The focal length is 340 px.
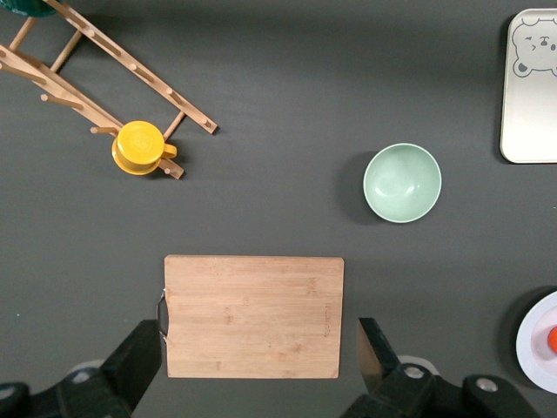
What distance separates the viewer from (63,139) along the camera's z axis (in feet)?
1.964

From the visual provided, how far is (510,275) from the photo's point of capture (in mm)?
655

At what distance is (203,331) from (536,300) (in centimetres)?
65.7

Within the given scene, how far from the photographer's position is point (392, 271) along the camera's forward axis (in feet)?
2.121

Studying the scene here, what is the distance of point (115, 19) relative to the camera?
577 millimetres

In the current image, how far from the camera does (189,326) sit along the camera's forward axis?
0.635 meters

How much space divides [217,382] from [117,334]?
8.42 inches

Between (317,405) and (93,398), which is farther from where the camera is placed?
(317,405)

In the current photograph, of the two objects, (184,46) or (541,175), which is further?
(541,175)

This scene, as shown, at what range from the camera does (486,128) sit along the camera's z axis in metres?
0.619

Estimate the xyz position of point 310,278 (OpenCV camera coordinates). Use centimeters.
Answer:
(5.4, 12.2, 62.9)

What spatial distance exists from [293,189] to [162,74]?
0.308 metres

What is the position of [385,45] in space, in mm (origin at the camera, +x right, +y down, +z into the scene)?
(185, -297, 596)

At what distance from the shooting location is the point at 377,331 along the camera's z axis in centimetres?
13.5

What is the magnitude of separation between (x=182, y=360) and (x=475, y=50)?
31.17 inches

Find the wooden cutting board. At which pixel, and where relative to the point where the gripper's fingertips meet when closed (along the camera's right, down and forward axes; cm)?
(252, 315), offset (-4.3, 13.2, 47.1)

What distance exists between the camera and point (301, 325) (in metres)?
0.641

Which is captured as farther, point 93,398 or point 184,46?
point 184,46
